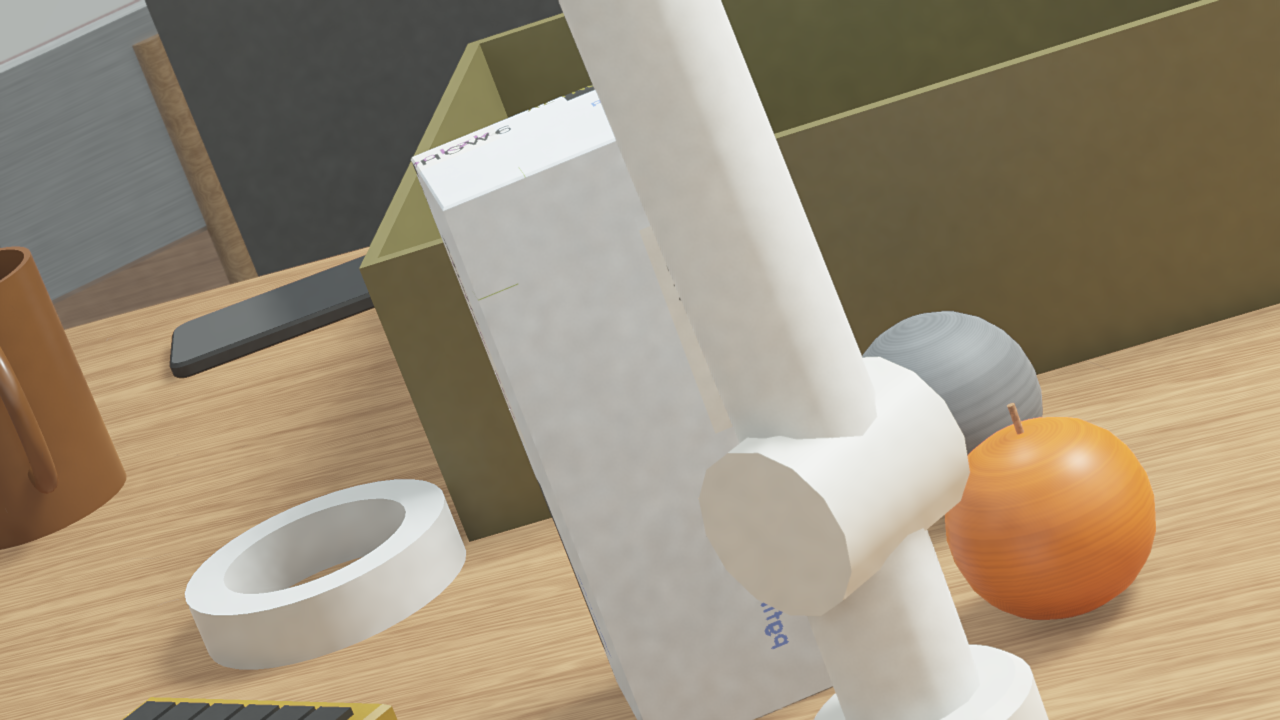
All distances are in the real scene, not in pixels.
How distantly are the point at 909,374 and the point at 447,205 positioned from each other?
165 millimetres

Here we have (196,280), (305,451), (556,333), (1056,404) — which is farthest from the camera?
(196,280)

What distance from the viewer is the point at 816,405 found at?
43.90 inches

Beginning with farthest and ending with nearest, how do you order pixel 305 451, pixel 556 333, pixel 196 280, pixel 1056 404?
1. pixel 196 280
2. pixel 305 451
3. pixel 1056 404
4. pixel 556 333

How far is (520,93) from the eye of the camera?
1767mm

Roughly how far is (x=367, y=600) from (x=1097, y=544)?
342mm

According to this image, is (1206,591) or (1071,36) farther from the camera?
(1071,36)

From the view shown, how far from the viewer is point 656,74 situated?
1.085 metres

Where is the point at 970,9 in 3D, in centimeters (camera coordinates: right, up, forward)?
(14.7, 15.6, 173.2)

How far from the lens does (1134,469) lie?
1.250m

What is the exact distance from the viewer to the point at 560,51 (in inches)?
69.21

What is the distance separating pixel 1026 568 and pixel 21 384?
61.4 centimetres

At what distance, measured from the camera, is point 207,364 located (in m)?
1.867

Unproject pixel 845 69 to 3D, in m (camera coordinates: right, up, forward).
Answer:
(0.092, 0.131, 1.748)

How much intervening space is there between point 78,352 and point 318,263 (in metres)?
0.131

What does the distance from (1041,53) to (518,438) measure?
0.832 feet

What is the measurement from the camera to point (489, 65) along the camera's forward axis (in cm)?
176.4

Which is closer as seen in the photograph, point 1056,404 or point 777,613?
point 777,613

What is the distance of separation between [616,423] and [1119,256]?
0.291 m

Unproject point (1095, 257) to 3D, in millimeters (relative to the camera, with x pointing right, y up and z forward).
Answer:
(171, 38, 1459)

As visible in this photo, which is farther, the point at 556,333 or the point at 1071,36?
the point at 1071,36

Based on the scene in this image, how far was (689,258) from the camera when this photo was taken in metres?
1.106

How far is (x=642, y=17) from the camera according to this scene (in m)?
1.080
